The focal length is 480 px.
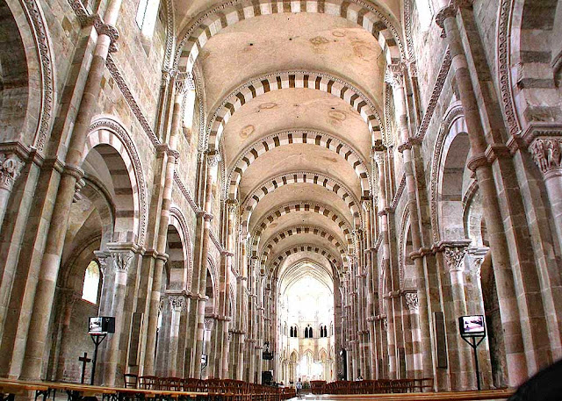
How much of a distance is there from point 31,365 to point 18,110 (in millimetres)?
4166

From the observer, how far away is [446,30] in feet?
32.0

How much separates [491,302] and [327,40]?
491 inches

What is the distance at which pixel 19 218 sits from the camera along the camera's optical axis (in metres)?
7.66

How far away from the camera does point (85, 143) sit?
9578 millimetres

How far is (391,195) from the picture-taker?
60.1ft

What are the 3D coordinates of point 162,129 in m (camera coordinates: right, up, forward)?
(-3.55, 2.12, 14.18)

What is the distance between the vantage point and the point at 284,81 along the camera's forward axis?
69.0ft

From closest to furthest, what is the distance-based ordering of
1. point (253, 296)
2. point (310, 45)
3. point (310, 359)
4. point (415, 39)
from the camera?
point (415, 39) < point (310, 45) < point (253, 296) < point (310, 359)

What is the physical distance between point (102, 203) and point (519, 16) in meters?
12.8

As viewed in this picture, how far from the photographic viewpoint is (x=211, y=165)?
19.9 m

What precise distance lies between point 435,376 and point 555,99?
22.7 ft

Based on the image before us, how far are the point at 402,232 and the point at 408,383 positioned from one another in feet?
16.2

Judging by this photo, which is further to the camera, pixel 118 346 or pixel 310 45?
pixel 310 45

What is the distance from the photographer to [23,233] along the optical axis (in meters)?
7.77

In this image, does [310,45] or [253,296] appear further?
[253,296]

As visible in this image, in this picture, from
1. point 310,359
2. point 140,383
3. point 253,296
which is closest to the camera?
point 140,383

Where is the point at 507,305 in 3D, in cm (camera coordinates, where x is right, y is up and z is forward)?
(347, -161, 727)

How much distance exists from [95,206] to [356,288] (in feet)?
59.2

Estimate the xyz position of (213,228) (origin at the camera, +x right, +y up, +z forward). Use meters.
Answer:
(-3.01, -1.26, 21.28)

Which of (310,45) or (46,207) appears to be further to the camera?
(310,45)

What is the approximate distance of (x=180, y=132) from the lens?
16.4 m

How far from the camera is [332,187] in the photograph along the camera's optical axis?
29859mm
